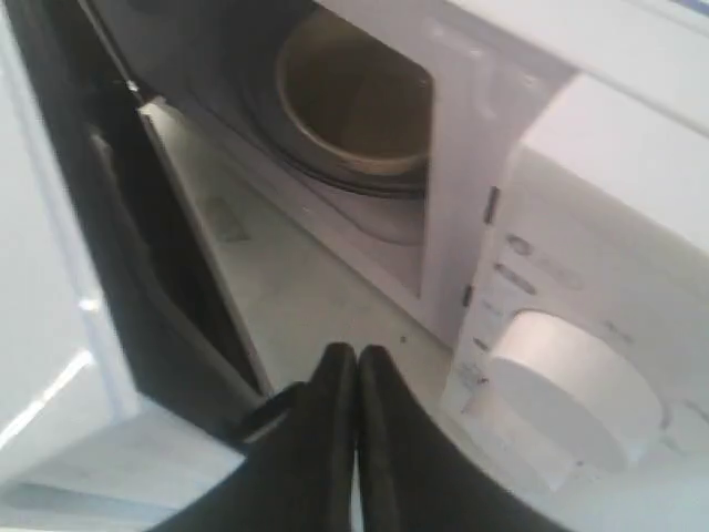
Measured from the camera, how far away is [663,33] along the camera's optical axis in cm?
11.4

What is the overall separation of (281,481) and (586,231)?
0.073 m

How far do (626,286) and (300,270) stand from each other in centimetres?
29.3

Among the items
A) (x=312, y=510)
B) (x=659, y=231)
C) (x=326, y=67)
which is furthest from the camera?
(x=326, y=67)

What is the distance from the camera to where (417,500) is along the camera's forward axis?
0.064m

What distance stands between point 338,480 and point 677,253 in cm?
6.8

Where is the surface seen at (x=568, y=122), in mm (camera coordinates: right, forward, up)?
(41, 105, 23)

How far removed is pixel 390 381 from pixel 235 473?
3.6cm

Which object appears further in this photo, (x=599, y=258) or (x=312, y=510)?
(x=599, y=258)

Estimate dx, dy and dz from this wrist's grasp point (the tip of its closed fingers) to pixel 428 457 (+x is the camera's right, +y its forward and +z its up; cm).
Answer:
(1.1, -4.5, 0.2)

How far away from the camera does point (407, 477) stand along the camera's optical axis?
7.0cm

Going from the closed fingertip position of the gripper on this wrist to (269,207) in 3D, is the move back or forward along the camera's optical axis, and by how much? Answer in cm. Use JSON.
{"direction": "forward", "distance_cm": 29.7}

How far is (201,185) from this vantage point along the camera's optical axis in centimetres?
43.1

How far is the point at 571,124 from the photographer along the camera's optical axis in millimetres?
105

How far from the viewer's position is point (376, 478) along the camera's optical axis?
7.2 cm

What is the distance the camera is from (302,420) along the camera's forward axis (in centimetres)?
8.3

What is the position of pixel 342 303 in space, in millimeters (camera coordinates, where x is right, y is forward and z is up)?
(-7, 371, -42)

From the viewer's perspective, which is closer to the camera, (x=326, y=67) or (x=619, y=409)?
(x=619, y=409)

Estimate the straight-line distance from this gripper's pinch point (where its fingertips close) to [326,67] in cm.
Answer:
30.5

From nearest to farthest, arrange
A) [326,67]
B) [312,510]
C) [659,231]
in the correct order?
[312,510], [659,231], [326,67]

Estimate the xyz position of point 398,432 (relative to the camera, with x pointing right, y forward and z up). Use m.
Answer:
(0.007, 0.081, -0.028)

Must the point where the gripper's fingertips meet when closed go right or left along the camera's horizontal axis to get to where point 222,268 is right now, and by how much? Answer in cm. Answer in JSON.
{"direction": "left", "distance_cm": 9.3}

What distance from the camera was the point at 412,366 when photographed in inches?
13.55

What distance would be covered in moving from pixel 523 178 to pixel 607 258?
0.022 metres

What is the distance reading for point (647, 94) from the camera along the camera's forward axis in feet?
0.351

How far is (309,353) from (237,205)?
0.438 feet
